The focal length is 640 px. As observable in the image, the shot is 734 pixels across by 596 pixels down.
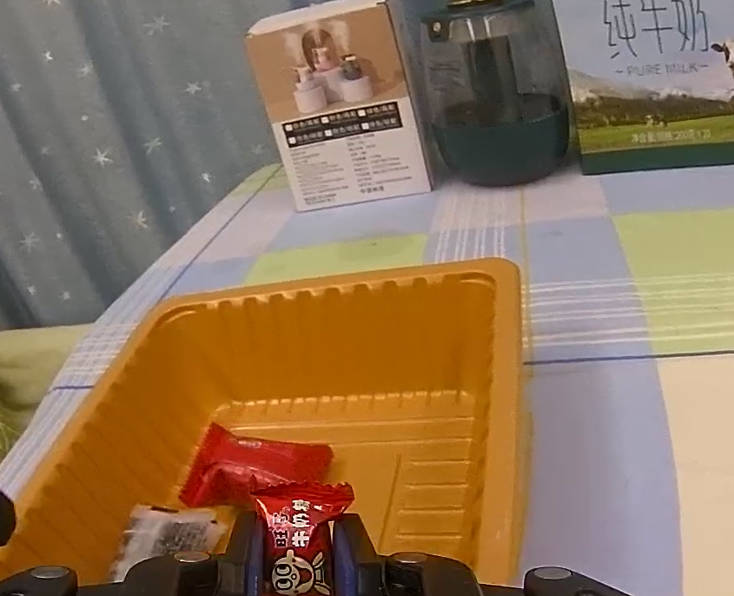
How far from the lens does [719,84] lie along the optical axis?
0.49 metres

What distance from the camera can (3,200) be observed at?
40.22 inches

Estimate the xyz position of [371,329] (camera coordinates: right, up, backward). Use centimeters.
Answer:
(0.2, -1.7, -35.6)

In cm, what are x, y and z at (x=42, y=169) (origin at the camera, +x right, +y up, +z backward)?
(-55.4, 23.6, -101.5)

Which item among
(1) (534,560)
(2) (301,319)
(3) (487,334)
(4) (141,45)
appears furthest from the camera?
(4) (141,45)

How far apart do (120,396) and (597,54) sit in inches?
18.06

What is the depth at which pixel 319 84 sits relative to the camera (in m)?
0.57

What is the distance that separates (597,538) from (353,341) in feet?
0.56

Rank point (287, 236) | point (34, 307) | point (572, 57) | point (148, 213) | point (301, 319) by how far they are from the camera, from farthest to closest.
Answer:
point (34, 307)
point (148, 213)
point (287, 236)
point (572, 57)
point (301, 319)

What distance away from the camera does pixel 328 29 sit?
0.55 meters

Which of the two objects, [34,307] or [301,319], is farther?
[34,307]

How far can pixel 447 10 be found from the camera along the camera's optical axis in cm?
53.7

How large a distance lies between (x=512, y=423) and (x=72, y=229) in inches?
40.54

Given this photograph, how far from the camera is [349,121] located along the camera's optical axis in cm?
58.7

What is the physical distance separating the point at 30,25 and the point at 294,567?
0.95 m

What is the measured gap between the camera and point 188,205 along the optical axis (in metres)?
0.96

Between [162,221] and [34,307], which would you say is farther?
[34,307]

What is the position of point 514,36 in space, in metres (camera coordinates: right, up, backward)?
(0.130, 0.226, -0.521)

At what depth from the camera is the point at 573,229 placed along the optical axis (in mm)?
481

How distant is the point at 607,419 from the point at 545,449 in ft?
0.12

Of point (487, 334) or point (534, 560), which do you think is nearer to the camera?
point (534, 560)

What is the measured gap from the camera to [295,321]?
364 millimetres

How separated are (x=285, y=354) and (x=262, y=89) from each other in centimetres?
31.4
